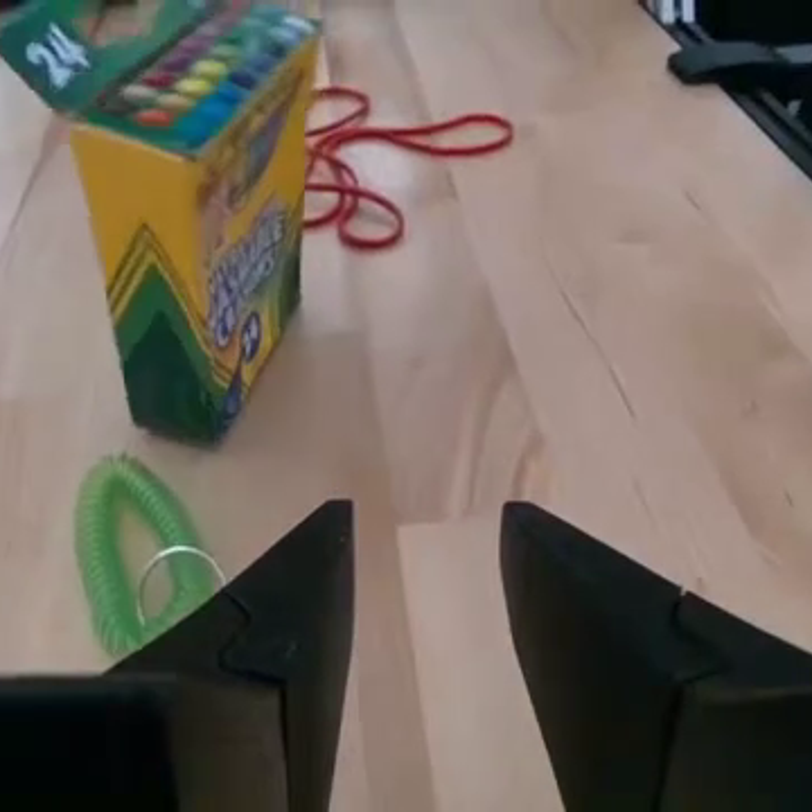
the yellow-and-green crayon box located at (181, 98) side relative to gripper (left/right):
Left.
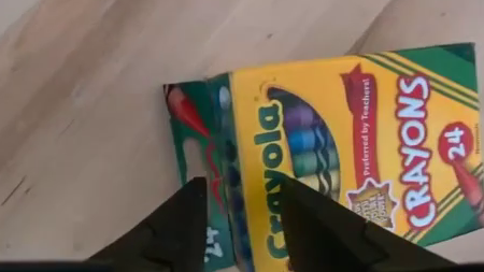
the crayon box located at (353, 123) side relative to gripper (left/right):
Right.
